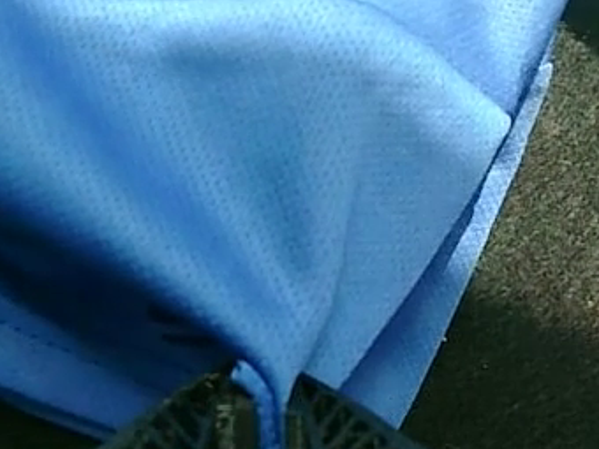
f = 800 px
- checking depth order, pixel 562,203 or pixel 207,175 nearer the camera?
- pixel 207,175
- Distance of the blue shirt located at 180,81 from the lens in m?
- ~0.133 metres
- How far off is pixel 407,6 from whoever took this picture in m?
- ~0.143 metres
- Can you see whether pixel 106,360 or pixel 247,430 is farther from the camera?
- pixel 106,360
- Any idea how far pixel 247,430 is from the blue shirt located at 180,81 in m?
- ~0.058 metres
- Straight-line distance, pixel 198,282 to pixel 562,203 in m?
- ~0.097 metres
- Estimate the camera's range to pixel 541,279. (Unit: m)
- ~0.187 metres
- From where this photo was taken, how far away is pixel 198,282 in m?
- ~0.131 metres
